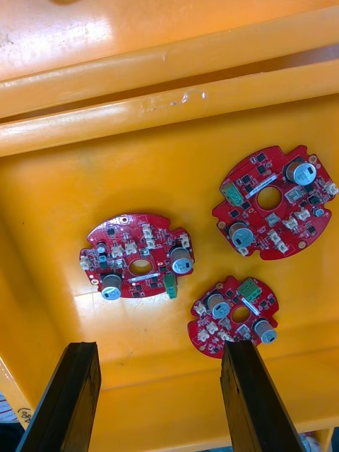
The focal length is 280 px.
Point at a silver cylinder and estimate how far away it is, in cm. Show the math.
Location: (300, 173)
Opposite edges: (301, 162), (301, 185)
Size in pixels = 185 - 162 = 23 px
Physical size ≈ 1.6 cm
Distance = focal length * physical size / size in pixels = 280 * 1.6 / 23 = 19.5 cm
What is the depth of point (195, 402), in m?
0.279
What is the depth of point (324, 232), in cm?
23.9
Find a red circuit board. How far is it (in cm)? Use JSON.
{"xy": [266, 305], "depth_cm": 26.6}
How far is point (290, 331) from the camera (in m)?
0.288
